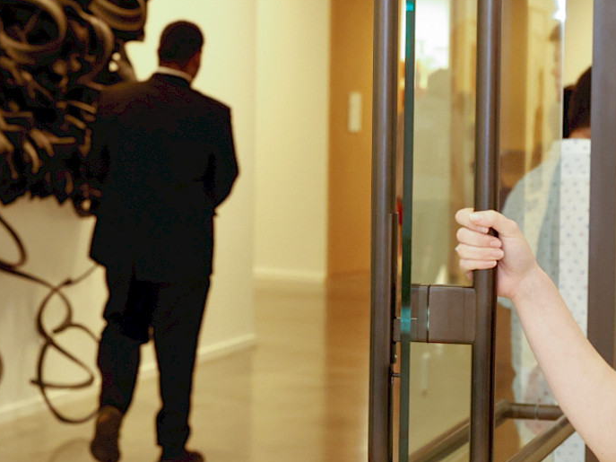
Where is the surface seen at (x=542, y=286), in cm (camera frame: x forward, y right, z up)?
(129, 25, -6)

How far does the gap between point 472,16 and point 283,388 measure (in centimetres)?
421

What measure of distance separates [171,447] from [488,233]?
10.4 feet

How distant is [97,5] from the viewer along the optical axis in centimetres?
501

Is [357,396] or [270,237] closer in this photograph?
[357,396]

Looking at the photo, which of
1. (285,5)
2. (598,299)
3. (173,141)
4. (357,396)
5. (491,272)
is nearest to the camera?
(491,272)

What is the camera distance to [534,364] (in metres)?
2.26

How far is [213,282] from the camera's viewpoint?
6.85 m

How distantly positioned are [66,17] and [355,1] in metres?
5.96

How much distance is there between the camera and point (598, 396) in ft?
4.09

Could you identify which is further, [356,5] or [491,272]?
[356,5]

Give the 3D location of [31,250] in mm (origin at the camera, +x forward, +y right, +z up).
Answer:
(5426, -1201, -86)

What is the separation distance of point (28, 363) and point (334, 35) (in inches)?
229

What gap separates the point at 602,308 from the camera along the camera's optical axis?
1.54 meters

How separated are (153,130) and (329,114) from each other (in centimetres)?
655

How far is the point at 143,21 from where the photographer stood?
17.1 ft

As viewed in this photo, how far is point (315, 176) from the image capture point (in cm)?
1071

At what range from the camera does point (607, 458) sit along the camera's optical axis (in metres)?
1.26

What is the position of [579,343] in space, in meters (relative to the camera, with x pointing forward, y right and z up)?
(1.26, 0.29, -0.12)

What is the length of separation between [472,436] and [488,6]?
500mm

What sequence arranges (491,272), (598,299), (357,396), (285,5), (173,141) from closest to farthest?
(491,272), (598,299), (173,141), (357,396), (285,5)

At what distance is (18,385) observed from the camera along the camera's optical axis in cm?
539

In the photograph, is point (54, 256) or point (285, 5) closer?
point (54, 256)
